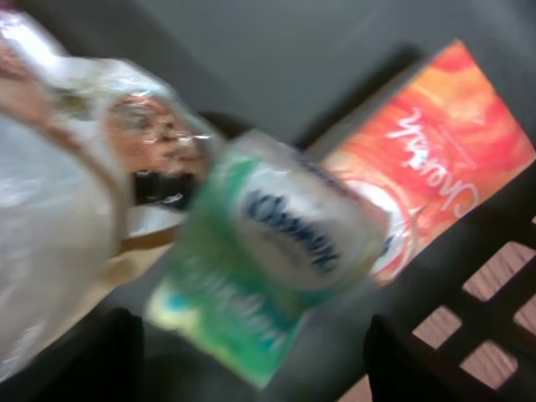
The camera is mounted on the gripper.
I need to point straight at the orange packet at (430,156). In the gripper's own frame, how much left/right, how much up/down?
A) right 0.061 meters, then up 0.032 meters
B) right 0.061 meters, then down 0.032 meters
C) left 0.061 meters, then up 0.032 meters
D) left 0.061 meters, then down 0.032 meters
A) right 0.061 meters, then up 0.032 meters
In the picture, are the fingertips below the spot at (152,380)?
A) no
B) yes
A) no
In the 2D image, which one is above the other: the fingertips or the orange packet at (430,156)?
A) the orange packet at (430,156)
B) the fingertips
A) the orange packet at (430,156)
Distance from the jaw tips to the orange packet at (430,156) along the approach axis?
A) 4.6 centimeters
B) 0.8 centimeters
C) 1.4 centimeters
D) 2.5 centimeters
A) 4.6 centimeters
